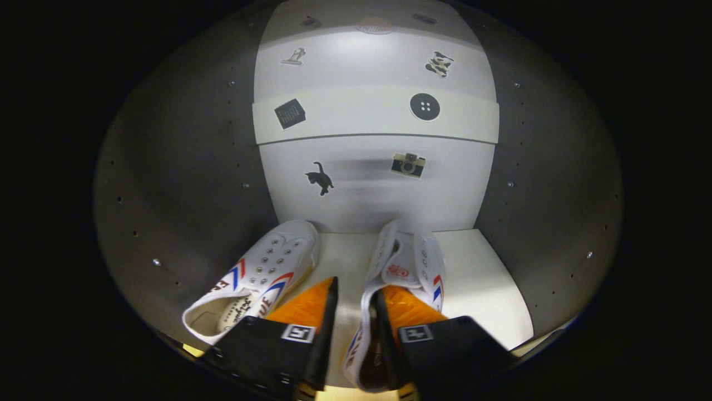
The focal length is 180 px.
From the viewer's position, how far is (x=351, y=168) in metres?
0.235

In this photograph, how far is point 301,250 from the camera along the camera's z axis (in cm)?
19.7

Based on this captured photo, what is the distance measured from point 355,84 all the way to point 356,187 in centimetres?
16.0

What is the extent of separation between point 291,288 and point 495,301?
230 mm

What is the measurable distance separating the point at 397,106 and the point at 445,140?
0.080m

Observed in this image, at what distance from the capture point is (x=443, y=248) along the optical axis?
0.235 metres

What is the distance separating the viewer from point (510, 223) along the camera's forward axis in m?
0.182

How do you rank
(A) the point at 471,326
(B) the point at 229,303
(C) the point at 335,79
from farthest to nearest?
1. (C) the point at 335,79
2. (B) the point at 229,303
3. (A) the point at 471,326

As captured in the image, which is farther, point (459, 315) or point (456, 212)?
point (456, 212)

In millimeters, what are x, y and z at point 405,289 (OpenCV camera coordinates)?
(33, 70, 121)

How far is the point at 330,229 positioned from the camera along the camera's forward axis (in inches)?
11.49

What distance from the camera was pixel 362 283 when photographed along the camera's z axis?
0.630 feet

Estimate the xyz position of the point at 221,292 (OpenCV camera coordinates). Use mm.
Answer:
(-133, 93, 117)

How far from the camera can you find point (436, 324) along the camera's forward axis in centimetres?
6.5

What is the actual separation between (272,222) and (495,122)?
0.385m

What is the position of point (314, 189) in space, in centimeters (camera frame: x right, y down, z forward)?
(-6.6, -3.1, 25.4)

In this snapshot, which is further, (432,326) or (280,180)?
(280,180)

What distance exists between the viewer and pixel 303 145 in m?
0.220

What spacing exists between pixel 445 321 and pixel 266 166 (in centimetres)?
28.4

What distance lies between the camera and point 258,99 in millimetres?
181

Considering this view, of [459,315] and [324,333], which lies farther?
[459,315]

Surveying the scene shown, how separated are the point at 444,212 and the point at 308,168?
216mm

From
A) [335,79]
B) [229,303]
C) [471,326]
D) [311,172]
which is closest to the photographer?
[471,326]
